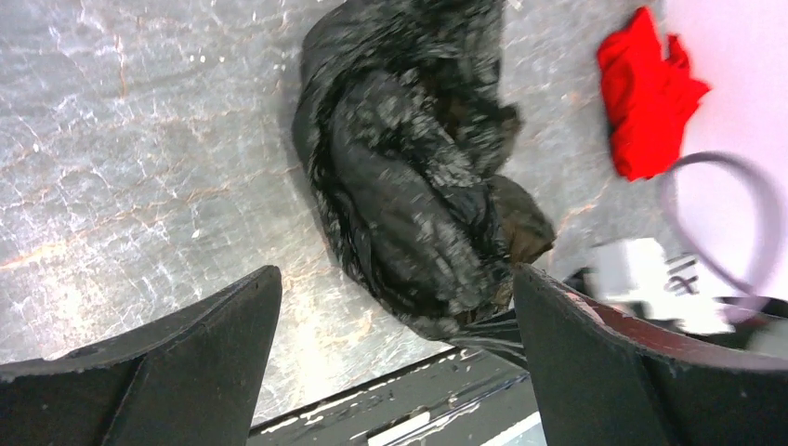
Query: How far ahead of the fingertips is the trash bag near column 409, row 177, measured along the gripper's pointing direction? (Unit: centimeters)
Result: 13.5 cm more.
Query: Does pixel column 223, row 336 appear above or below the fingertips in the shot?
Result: In the shot, pixel column 223, row 336 is below the fingertips.
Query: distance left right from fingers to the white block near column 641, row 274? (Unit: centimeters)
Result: Approximately 14.1 cm right.
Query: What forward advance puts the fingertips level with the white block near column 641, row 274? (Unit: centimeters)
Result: I'd say 4.2 cm.
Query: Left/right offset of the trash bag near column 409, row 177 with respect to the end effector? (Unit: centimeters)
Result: Should be 0.9 cm right.
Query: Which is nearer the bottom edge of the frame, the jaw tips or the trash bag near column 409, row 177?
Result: The jaw tips are nearer the bottom of the frame than the trash bag near column 409, row 177.
